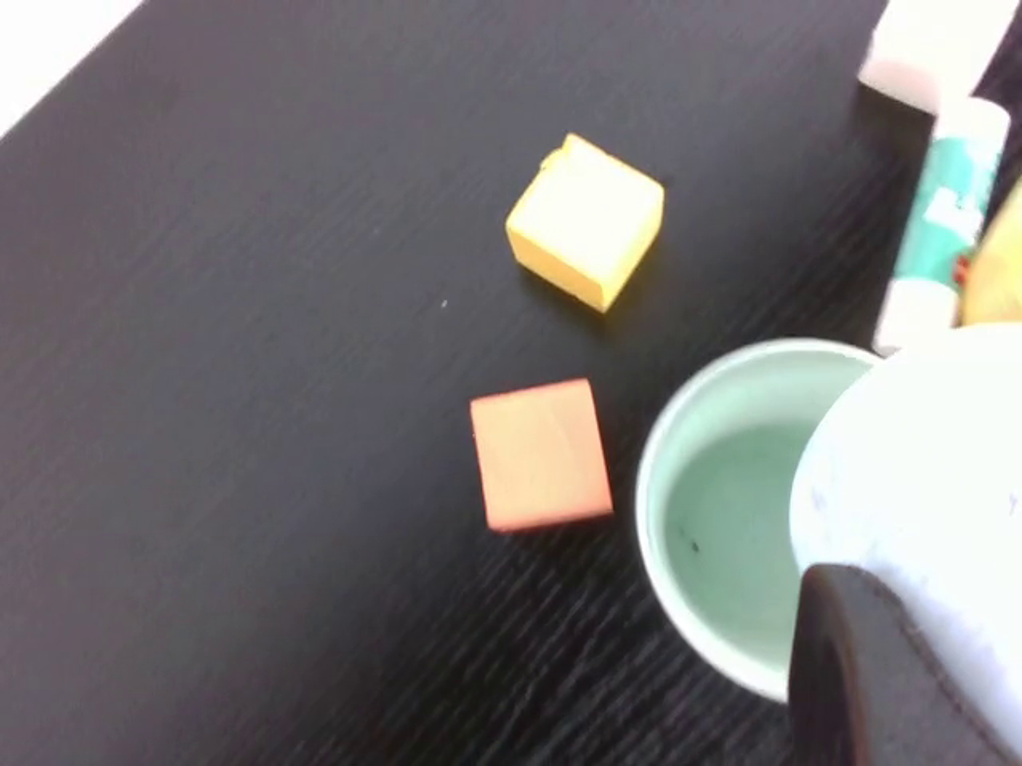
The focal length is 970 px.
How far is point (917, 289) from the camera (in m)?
0.300
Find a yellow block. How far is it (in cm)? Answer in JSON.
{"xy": [586, 217], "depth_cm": 31.1}
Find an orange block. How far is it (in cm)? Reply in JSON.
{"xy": [542, 455], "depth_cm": 29.1}
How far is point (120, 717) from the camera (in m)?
0.335
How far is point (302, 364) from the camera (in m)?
0.362
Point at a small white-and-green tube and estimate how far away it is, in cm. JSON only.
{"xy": [941, 216], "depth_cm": 30.3}
